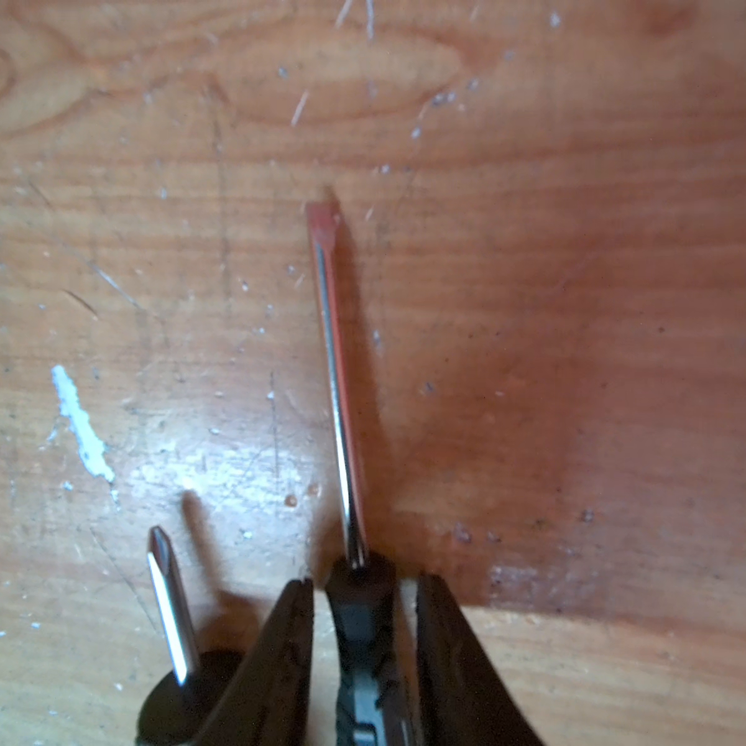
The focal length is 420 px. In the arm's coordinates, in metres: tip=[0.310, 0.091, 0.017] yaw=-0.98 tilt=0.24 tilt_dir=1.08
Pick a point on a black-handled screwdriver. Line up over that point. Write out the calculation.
Black-handled screwdriver: at (339, 360)
Where the gripper would land: (367, 604)
Error right in the picture ≈ -0.006 m
Error up in the picture ≈ 0.052 m
Picture right, in the arm's axes = (cos(yaw), sin(yaw)) = (cos(-0.98), sin(-0.98)) = (0.557, -0.830)
Picture up, in the arm's axes = (-sin(yaw), cos(yaw)) = (0.830, 0.557)
Move = error right * picture right + error up * picture up = -0.006 * (0.557, -0.830) + 0.052 * (0.830, 0.557) = (0.040, 0.034) m
New position = tip + move = (0.310, 0.091) + (0.040, 0.034) = (0.350, 0.125) m
Length of the move = sqrt(0.040^2 + 0.034^2) = 0.052 m
Lined up before the move (within 0.02 m)? 0.052 >= 0.02, so no
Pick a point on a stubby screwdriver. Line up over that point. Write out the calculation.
Stubby screwdriver: at (170, 604)
Where the gripper would land: (367, 604)
Error right in the picture ≈ -0.045 m
Error up in the picture ≈ 0.000 m
Picture right, in the arm's axes = (cos(yaw), sin(yaw)) = (cos(-0.98), sin(-0.98)) = (0.557, -0.830)
Picture up, in the arm's axes = (-sin(yaw), cos(yaw)) = (0.830, 0.557)
Move = error right * picture right + error up * picture up = -0.045 * (0.557, -0.830) + 0.000 * (0.830, 0.557) = (-0.025, 0.037) m
New position = tip + move = (0.310, 0.091) + (-0.025, 0.037) = (0.285, 0.128) m
Length of the move = sqrt((-0.025)^2 + 0.037^2) = 0.045 m
Lined up before the move (within 0.02 m)? 0.045 >= 0.02, so no
